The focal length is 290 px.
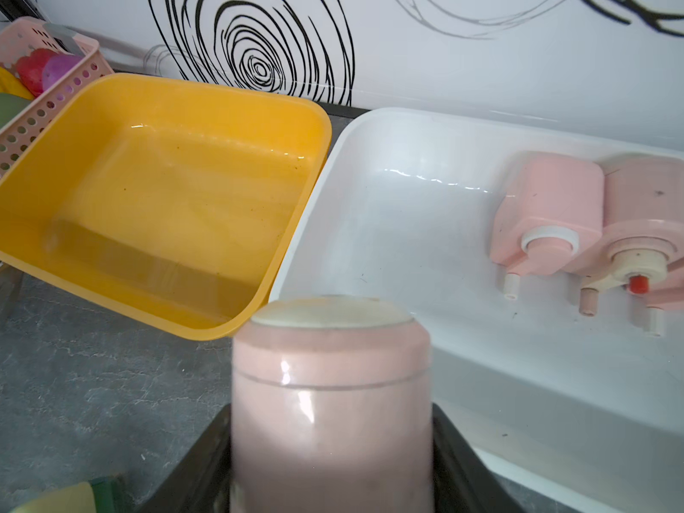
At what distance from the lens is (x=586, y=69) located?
301mm

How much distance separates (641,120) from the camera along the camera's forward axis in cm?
32.1

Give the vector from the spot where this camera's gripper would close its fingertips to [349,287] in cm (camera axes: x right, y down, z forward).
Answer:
(1.0, -2.1, 19.3)

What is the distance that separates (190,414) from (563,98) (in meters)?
0.493

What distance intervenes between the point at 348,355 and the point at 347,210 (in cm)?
24.7

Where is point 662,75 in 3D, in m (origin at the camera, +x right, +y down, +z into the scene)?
(0.305, -0.161, 0.286)

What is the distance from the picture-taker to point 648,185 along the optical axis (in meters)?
0.207

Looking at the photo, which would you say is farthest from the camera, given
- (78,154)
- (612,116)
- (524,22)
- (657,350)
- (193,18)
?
(193,18)

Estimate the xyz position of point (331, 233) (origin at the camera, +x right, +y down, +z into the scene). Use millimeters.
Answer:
(-12, -21, 282)

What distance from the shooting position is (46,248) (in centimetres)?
33.6

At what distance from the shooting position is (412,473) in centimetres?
6.9

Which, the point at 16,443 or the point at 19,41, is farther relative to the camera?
the point at 19,41

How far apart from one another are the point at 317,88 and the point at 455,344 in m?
0.371

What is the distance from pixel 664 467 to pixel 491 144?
0.262 meters

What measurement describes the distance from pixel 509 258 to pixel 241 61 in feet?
1.457

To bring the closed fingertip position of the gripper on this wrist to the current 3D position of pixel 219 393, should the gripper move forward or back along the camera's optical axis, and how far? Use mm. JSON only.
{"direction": "forward", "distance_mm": 170}

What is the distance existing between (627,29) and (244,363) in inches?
16.01

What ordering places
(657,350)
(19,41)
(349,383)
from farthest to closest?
(19,41) > (657,350) > (349,383)

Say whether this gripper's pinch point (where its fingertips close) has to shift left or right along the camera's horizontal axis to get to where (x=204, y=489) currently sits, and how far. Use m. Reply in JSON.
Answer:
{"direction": "left", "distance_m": 0.029}

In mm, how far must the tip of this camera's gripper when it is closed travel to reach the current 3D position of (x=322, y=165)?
217

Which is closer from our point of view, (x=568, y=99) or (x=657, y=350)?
(x=657, y=350)

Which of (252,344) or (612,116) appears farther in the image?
(612,116)

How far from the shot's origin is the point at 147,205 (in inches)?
14.07

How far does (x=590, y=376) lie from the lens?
241mm

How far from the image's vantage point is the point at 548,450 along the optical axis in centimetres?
22.5

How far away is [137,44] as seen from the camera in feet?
1.524

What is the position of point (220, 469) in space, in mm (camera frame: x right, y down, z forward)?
(-33, 53, 75)
